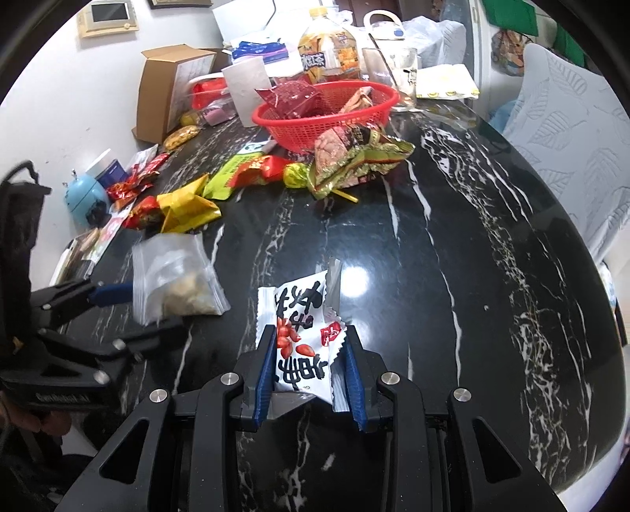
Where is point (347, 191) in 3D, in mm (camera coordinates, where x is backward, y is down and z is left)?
(-211, -70, -34)

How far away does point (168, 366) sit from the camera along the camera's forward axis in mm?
147

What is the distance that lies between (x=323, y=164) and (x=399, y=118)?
214mm

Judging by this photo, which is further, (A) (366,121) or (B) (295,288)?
(A) (366,121)

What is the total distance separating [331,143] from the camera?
0.177 metres

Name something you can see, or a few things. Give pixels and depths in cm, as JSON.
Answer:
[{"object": "white peanut packet", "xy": [303, 327], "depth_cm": 10.5}]

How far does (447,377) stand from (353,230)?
0.123 meters

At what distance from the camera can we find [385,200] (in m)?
0.194

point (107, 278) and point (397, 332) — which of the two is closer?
point (397, 332)

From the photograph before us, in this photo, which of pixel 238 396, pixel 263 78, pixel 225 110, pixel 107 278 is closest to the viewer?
pixel 238 396

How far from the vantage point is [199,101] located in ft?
1.453

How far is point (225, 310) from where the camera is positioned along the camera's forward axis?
0.543 feet

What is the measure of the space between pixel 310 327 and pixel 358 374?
0.110ft

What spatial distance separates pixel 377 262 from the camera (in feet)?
0.528

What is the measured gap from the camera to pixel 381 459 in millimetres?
92

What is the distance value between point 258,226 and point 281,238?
0.099ft

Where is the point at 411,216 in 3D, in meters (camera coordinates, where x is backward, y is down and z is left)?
(-0.178, -0.042, -0.081)

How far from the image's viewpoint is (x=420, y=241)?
0.163 m
